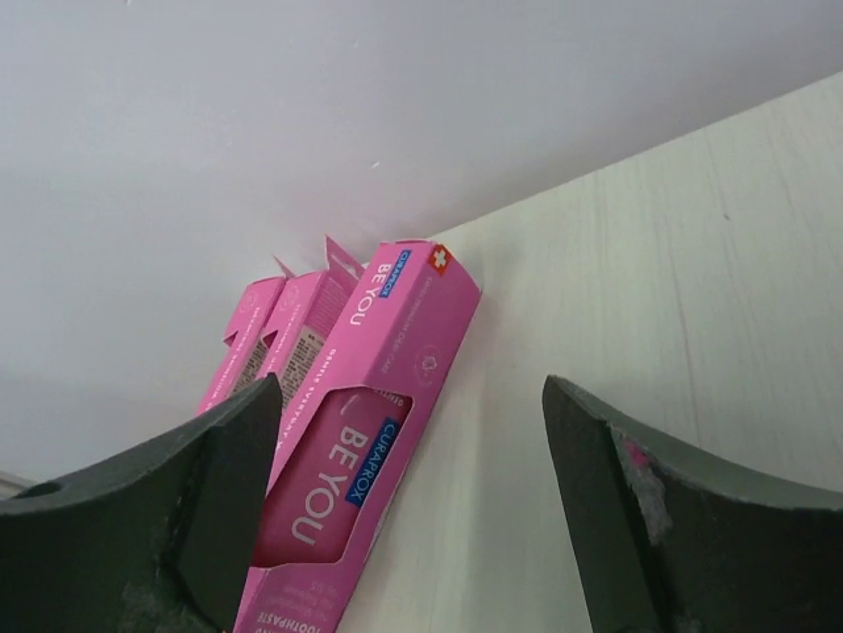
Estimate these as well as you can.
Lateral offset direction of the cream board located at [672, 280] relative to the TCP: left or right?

right

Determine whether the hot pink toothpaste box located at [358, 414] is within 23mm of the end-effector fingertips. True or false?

false

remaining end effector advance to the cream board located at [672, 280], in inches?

1.3in

